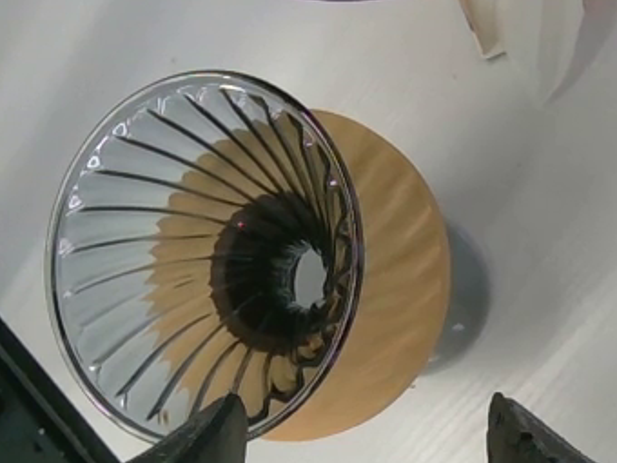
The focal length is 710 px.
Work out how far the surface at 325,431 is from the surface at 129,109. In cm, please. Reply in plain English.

Looks like 12.3 cm.

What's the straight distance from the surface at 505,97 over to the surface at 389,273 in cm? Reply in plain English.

17.5 cm or so.

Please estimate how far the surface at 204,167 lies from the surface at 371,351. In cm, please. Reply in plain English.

About 8.4 cm.

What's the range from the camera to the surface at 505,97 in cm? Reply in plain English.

I'd say 37.4 cm.

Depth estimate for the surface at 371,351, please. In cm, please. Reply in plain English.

Approximately 23.9 cm.

